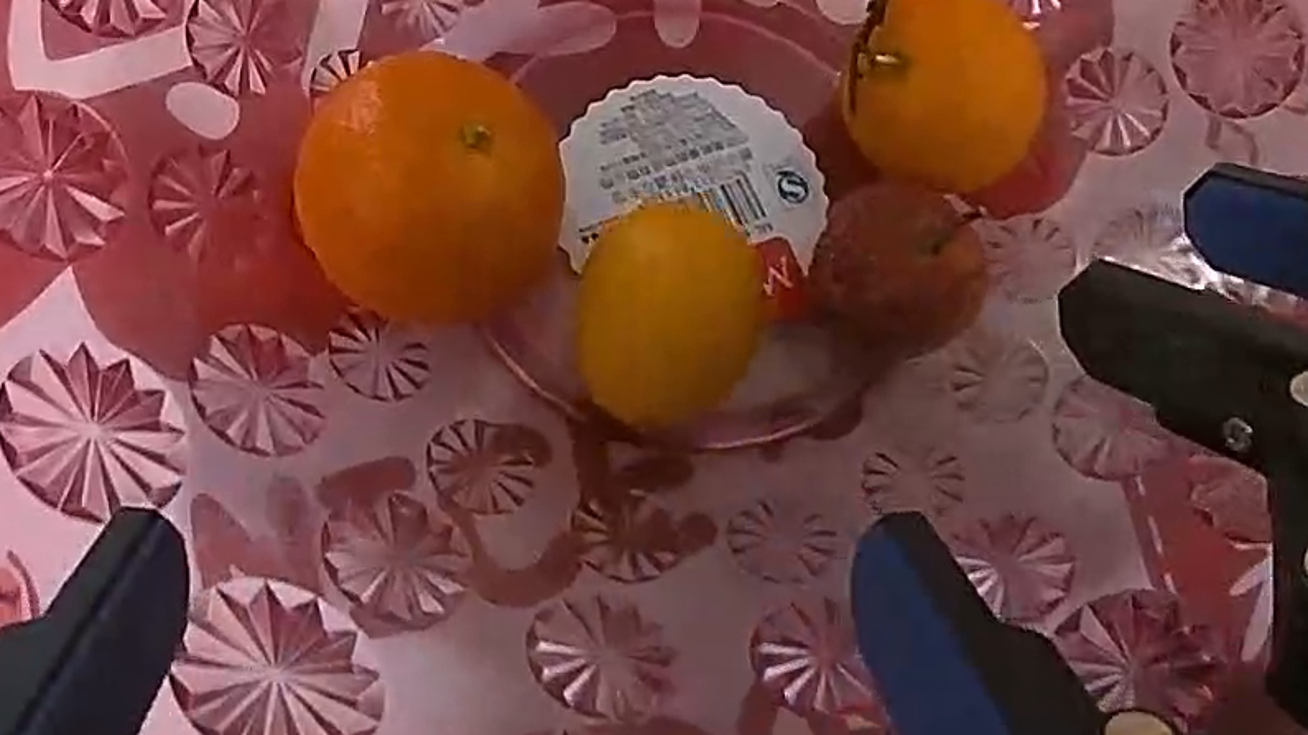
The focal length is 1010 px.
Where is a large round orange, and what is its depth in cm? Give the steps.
Position in the image: (428, 188)
Endpoints: (427, 50), (427, 324)
Size in pixels = 324 - 50 = 274 px
Actual size ~ 4.4 cm
Distance from the camera = focal length * actual size / size in pixels = 1010 * 4.4 / 274 = 16.2 cm
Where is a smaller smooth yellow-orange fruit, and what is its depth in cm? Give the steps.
Position in the image: (667, 316)
Endpoints: (613, 419), (716, 213)
Size in pixels = sqrt((716 - 613)**2 + (419 - 213)**2) = 230 px
Actual size ~ 3.7 cm
Distance from the camera = focal length * actual size / size in pixels = 1010 * 3.7 / 230 = 16.2 cm
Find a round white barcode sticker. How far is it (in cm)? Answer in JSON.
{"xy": [688, 160], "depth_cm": 19.2}
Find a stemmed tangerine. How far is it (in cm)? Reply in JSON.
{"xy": [946, 86], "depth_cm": 16.5}
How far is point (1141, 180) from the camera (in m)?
0.171
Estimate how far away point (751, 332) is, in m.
0.159
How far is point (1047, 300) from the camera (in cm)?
17.4
